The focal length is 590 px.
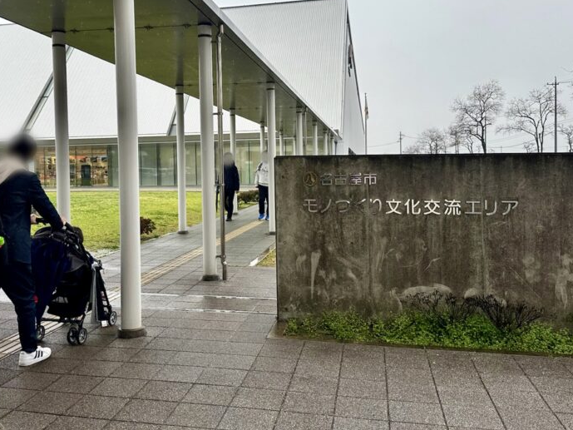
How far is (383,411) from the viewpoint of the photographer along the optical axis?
4108 mm

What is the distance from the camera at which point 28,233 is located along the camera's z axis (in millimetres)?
4677

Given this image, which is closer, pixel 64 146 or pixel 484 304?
pixel 484 304

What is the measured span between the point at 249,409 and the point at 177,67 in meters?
8.89

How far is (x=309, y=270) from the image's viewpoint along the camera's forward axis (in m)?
6.12

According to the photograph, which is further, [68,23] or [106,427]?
[68,23]

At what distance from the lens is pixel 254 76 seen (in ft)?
41.6

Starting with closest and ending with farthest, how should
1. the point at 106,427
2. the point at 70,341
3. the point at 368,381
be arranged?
the point at 106,427 < the point at 368,381 < the point at 70,341

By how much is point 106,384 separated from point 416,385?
234 centimetres

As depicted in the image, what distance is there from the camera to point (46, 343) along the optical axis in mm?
5599

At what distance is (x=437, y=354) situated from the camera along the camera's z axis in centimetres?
536

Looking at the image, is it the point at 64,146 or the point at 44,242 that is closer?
the point at 44,242

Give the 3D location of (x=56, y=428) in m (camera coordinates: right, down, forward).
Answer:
(-1.46, 1.35, 3.74)

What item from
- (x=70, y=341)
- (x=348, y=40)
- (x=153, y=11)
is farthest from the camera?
(x=348, y=40)

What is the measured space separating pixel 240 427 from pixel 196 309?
3.30 metres

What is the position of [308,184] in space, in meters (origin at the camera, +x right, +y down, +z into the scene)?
(0.23, -0.32, 6.10)

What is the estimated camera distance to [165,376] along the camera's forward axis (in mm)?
4720

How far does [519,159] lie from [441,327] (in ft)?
5.80

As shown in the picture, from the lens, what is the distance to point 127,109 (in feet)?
18.3

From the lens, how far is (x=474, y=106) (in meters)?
61.7

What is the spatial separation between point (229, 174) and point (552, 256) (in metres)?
12.2

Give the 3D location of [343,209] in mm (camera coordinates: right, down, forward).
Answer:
(565, -64, 6054)

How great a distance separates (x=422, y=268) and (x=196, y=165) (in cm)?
3629
